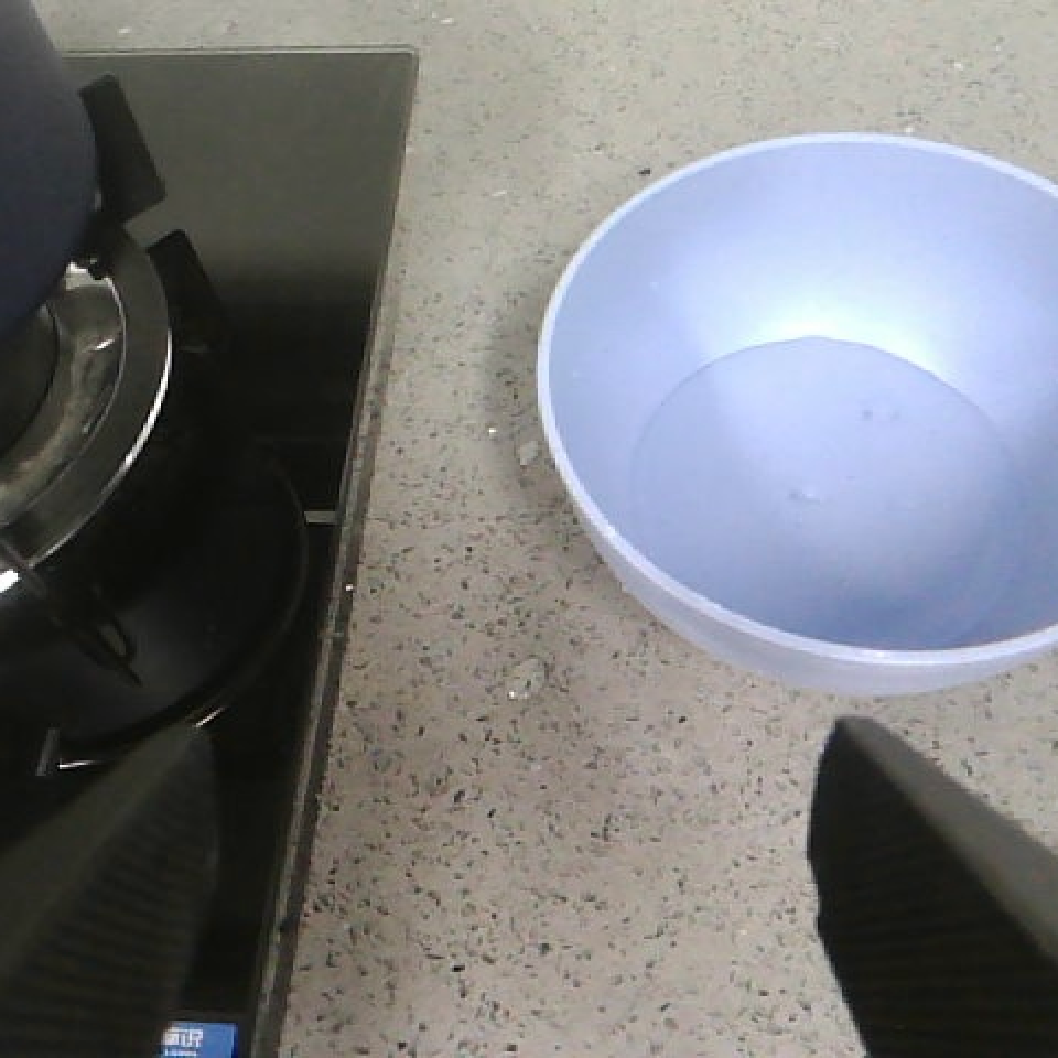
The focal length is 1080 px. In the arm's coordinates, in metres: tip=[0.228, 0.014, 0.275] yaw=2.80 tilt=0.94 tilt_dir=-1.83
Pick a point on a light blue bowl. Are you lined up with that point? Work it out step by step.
Light blue bowl: pixel (880, 406)
Spot straight below the gripper: (611, 1013)
Offset right in the picture: about 0.088 m
Offset up in the picture: about 0.155 m
Picture right, in the arm's axes = (cos(yaw), sin(yaw)) = (cos(2.80), sin(2.80)) = (-0.942, 0.335)
Picture up, in the arm's axes = (-sin(yaw), cos(yaw)) = (-0.335, -0.942)
Move = offset right * picture right + offset up * picture up = 0.088 * (-0.942, 0.335) + 0.155 * (-0.335, -0.942) = (-0.135, -0.117) m
Target = tip + move = (0.228, 0.014) + (-0.135, -0.117) = (0.093, -0.103) m
Distance to move = sqrt((-0.135)^2 + (-0.117)^2) = 0.179 m
Lined up (within 0.02 m)? 0.179 >= 0.02, so no
